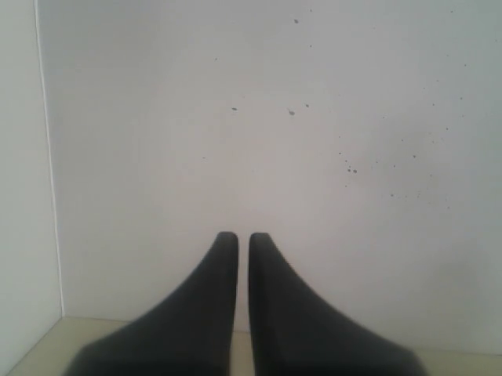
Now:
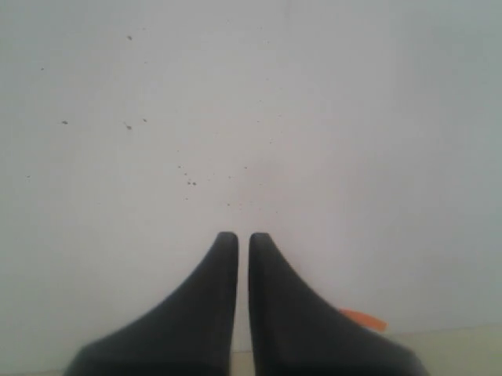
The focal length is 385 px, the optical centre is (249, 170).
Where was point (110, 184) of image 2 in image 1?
[273, 166]
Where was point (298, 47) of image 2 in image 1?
[496, 11]
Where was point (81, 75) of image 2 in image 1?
[251, 61]
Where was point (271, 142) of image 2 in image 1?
[450, 125]
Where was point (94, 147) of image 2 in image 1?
[261, 131]
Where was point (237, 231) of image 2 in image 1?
[401, 221]
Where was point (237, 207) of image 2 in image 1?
[403, 196]
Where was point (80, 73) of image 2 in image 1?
[250, 58]
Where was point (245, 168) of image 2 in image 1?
[417, 154]
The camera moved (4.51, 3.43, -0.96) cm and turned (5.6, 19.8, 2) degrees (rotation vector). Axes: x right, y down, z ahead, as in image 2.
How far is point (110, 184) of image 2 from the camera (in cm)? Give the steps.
Same point in image 1: (273, 166)
Lens distortion: small
With the camera's turn undone = (273, 166) rotated by (-5.6, -19.8, -2) degrees = (137, 206)
Parallax in x = 137 - 110 = 27 px
Pixels from centre = 137 - 249 = -112 px
Depth = (focal length * move right - pixels from centre * move ahead) / parallax = (385 * 4.51 - (-112) * (-0.96)) / 27 = (1736.35 - 107.52) / 27 = 1628.83 / 27 = 60.3 cm
